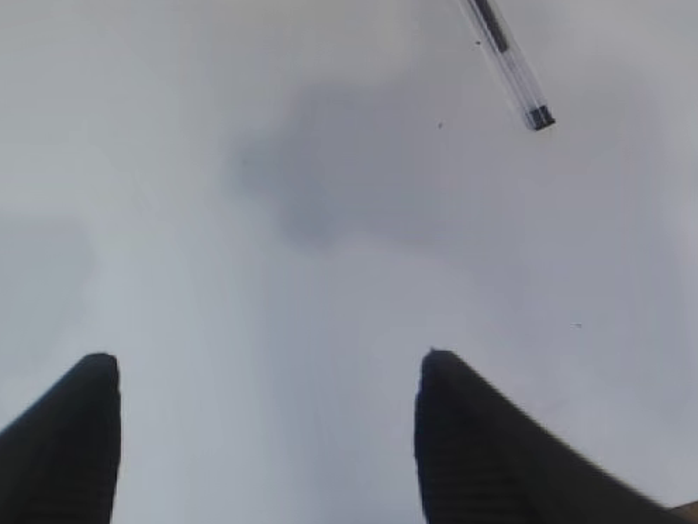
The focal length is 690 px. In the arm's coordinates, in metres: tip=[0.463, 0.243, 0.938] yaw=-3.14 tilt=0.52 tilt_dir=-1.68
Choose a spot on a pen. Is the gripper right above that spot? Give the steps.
Pen: at (510, 51)
Going straight down, the gripper lands at: (236, 356)
Gap right in the image: about 0.114 m
Gap up in the image: about 0.130 m
Image right, in the arm's axes = (cos(yaw), sin(yaw)) = (cos(-3.14), sin(-3.14)) = (-1.000, -0.002)
Image up, in the arm's axes = (-sin(yaw), cos(yaw)) = (0.002, -1.000)
Move = gap right * image right + gap up * image up = 0.114 * (-1.000, -0.002) + 0.130 * (0.002, -1.000) = (-0.114, -0.130) m
New position = tip + move = (0.463, 0.243) + (-0.114, -0.130) = (0.349, 0.113) m
Length of the move = sqrt((-0.114)^2 + (-0.130)^2) = 0.173 m
Lined up (within 0.02 m)? 0.173 >= 0.02, so no
